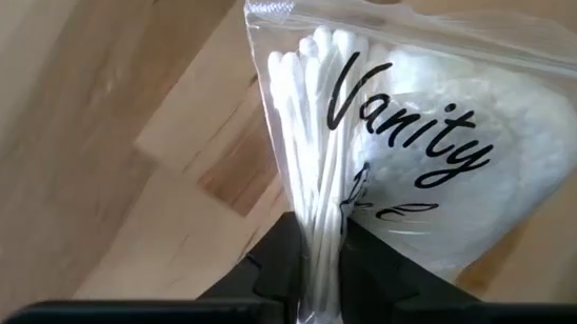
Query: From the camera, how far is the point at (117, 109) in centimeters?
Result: about 10.1 cm
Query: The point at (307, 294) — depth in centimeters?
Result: about 8.9 cm
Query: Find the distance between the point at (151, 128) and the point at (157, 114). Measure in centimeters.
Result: about 0.5 cm
